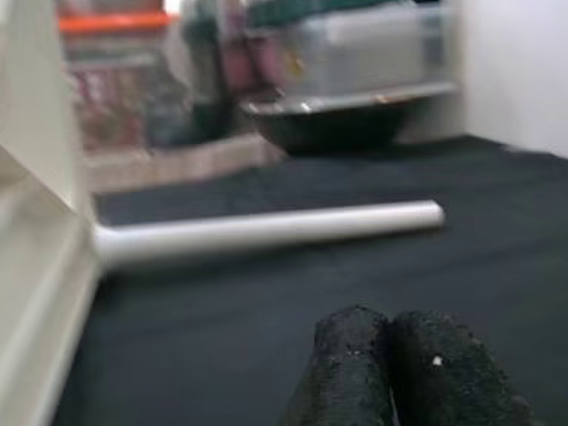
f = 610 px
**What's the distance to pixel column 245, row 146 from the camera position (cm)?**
111.7 centimetres.

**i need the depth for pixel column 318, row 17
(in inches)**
41.2 inches.

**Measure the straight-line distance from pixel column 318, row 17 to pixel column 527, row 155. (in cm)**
41.7 centimetres.

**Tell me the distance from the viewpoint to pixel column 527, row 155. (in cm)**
89.2 centimetres.

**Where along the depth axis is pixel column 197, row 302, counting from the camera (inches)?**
19.4 inches.

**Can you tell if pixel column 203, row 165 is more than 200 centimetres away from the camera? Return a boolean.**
False

